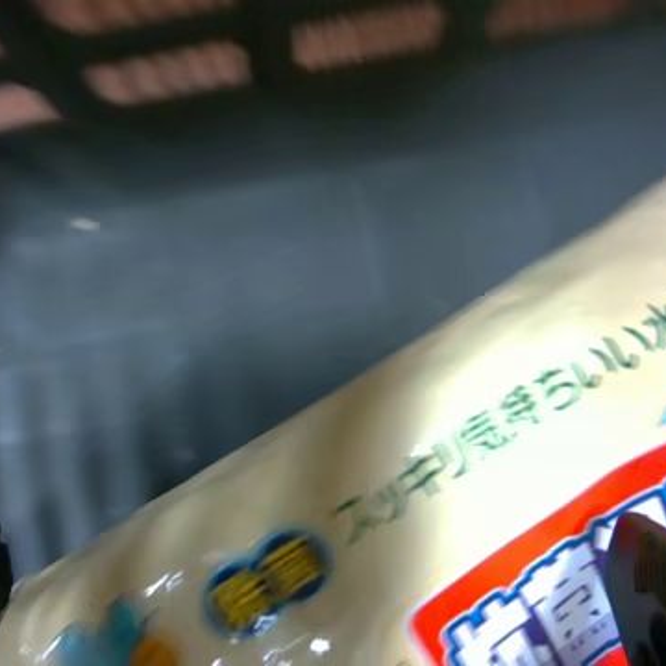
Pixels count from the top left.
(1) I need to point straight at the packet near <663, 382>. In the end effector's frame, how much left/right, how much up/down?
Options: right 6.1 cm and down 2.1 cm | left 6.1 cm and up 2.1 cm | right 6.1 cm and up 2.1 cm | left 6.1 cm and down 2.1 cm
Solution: right 6.1 cm and up 2.1 cm
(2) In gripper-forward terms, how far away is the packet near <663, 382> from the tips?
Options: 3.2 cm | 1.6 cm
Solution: 1.6 cm
